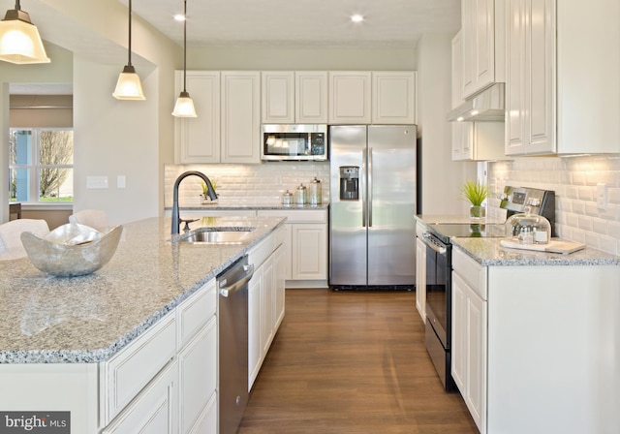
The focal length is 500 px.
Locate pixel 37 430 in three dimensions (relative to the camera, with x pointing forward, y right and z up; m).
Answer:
(1.02, -0.55, -0.43)

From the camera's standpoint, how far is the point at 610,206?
7.69ft

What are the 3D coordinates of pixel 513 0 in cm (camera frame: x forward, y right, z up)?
(264, 107, 114)

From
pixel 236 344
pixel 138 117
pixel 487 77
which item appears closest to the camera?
pixel 236 344

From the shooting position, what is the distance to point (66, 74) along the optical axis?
5.84 metres

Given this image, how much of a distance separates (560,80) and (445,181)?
3.26m

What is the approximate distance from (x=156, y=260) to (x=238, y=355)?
1.98ft

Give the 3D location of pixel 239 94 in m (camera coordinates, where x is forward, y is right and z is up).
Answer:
(5.65, -0.79, 1.38)

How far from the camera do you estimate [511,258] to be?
7.07ft

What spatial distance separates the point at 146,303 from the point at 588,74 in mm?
1998

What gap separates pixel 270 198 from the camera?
6043mm

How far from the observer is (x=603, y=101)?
2145mm

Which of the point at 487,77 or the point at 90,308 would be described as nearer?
the point at 90,308

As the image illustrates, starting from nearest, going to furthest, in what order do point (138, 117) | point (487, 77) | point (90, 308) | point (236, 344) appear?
point (90, 308) → point (236, 344) → point (487, 77) → point (138, 117)

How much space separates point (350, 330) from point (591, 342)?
212cm

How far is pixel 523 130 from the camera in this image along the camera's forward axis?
2.52 metres

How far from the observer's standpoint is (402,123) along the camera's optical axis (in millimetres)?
5586

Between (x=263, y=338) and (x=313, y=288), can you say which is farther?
(x=313, y=288)

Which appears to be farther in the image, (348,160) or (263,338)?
(348,160)

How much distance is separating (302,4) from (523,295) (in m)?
3.29

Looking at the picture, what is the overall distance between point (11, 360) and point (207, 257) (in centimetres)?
119

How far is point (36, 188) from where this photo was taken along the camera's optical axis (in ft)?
25.3

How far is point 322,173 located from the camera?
601 cm
